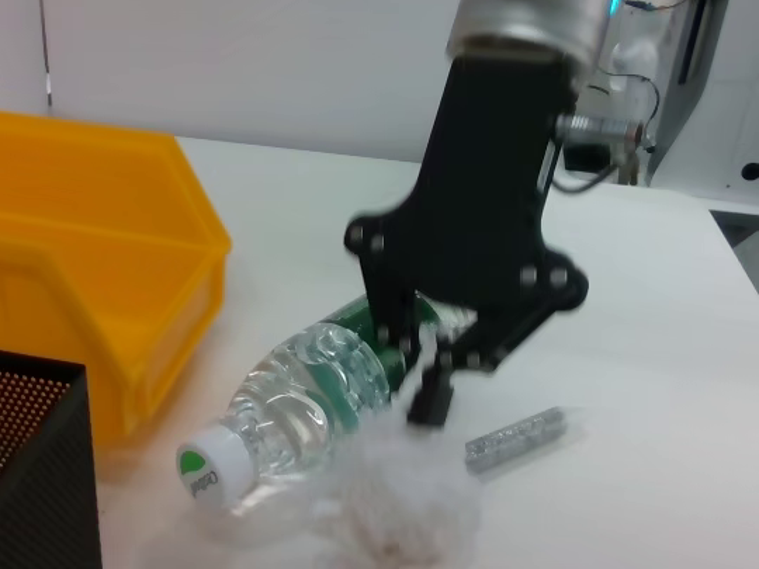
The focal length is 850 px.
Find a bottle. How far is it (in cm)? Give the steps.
Pixel: (304, 396)
Opposite edges: (253, 369), (329, 452)
Span in the image = sqrt((329 - 253)**2 + (452 - 369)**2) = 113 px
Physical span ~ 5.0 cm
Distance from the camera = focal length * physical span / span in the image = 850 * 5.0 / 113 = 37.6 cm
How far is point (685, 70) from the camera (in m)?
1.957
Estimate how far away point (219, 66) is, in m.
0.788
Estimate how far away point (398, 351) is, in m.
0.403
